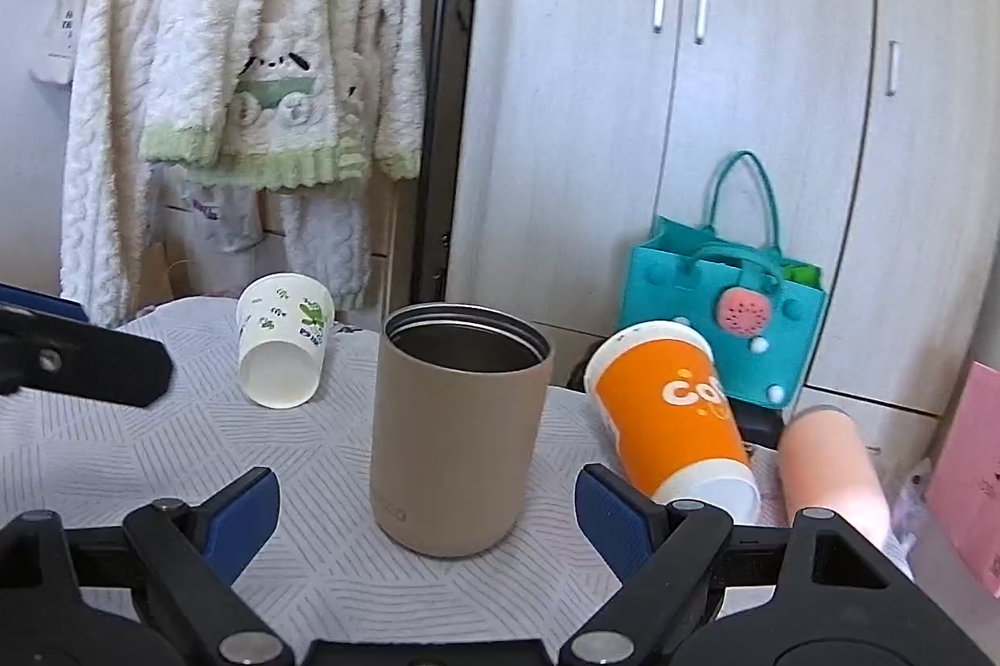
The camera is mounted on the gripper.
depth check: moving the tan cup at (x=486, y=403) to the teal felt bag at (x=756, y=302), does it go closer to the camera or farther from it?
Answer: Farther.
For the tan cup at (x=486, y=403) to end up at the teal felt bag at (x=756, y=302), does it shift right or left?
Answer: Right.
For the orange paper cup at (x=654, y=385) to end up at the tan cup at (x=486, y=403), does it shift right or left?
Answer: Left.
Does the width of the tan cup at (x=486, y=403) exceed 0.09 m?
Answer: Nope.
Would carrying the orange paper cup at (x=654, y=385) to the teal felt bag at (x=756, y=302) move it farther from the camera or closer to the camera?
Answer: Farther.
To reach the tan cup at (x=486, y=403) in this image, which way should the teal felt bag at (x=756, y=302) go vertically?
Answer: Down.
